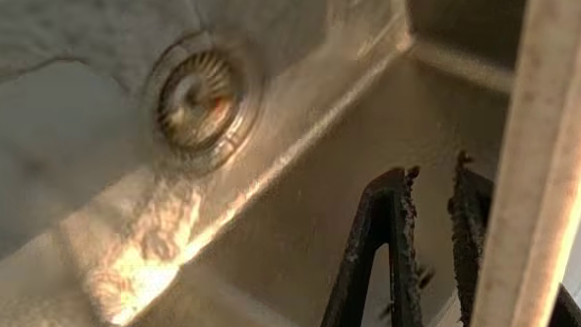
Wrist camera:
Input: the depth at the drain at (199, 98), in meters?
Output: 0.490m.
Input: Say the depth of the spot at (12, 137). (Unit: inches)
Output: 15.5in.
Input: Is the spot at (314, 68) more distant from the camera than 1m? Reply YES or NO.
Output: NO.
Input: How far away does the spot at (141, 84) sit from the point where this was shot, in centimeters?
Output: 44.8cm.
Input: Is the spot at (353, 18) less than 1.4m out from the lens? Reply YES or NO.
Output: YES.
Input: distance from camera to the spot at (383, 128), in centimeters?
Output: 59.1cm.
